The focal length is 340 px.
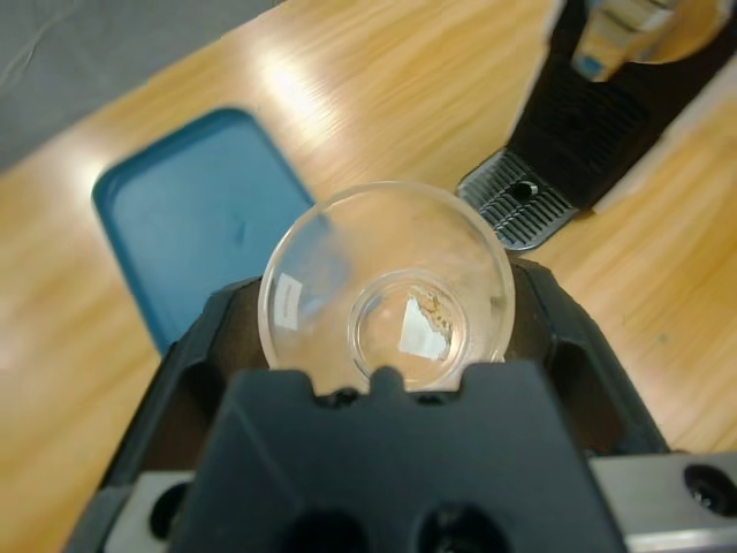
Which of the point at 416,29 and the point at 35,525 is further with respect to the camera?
the point at 416,29

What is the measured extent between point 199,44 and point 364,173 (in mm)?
1663

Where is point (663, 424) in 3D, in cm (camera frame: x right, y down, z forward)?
(20.9, 9.1, 24.5)

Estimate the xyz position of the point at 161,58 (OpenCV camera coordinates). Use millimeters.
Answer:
(-914, -1026, 1435)

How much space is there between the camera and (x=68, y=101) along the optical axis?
139.5cm

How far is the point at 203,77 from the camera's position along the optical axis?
0.363 metres

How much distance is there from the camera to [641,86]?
0.183m

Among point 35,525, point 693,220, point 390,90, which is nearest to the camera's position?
point 35,525

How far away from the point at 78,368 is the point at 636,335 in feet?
1.476

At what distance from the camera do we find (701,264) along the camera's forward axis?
0.918 ft

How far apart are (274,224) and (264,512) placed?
11.49 inches

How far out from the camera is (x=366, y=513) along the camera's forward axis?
41 millimetres

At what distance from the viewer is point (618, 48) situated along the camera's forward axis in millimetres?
156

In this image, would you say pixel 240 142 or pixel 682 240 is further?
pixel 240 142

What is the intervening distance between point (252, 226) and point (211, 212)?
0.141 ft

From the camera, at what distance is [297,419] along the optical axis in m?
0.052

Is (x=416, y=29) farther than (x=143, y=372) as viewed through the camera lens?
Yes

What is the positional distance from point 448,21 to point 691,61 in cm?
29.8

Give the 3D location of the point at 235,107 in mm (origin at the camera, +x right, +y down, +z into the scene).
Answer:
(-138, -188, 335)

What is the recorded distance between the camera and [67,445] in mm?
263

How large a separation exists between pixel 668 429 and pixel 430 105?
0.342m

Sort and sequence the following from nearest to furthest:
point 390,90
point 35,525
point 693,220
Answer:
point 35,525, point 693,220, point 390,90

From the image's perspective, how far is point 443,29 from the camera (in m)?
0.371
